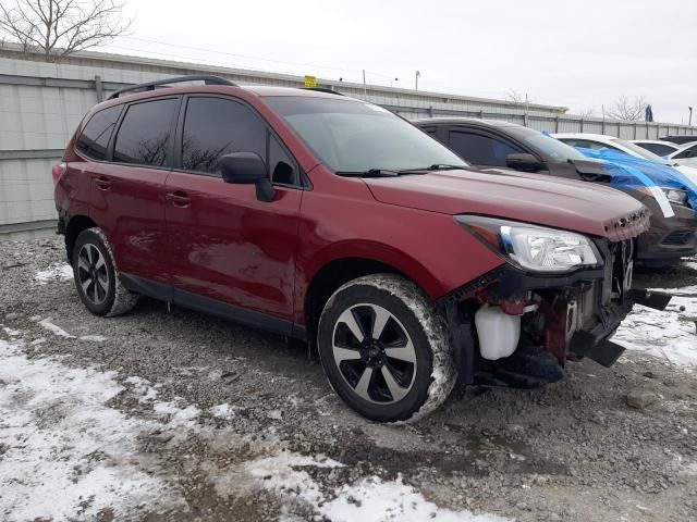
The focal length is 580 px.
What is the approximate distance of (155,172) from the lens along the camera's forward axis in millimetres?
3982

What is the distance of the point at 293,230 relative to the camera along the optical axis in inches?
124

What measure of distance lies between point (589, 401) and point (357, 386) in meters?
1.35

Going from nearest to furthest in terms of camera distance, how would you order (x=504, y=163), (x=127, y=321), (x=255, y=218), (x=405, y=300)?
(x=405, y=300)
(x=255, y=218)
(x=127, y=321)
(x=504, y=163)

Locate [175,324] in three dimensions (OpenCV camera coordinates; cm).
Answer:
(-137, 50, 462)

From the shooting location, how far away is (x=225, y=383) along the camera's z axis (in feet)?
11.6

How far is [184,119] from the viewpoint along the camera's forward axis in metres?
3.92

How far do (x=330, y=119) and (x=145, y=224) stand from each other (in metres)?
1.51

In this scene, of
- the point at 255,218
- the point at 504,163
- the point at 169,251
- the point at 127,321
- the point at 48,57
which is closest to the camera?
the point at 255,218

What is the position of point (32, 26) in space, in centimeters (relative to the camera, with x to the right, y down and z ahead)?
(-1172, -870, 2164)

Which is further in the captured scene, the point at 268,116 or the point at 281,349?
the point at 281,349

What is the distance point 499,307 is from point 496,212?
0.43 m

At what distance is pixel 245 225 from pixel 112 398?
1.24 meters

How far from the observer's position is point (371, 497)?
2.40 metres

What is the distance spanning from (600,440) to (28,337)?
393 centimetres

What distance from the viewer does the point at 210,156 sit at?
12.1 feet

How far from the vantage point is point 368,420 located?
3.02 meters

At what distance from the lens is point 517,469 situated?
2621 mm

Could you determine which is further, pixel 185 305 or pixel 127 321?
pixel 127 321

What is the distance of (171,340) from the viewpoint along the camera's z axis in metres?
4.26

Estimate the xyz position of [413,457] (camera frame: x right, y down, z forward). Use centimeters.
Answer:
(30, 91, 271)

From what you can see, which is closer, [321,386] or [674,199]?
[321,386]

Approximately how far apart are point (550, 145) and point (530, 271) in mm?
4083
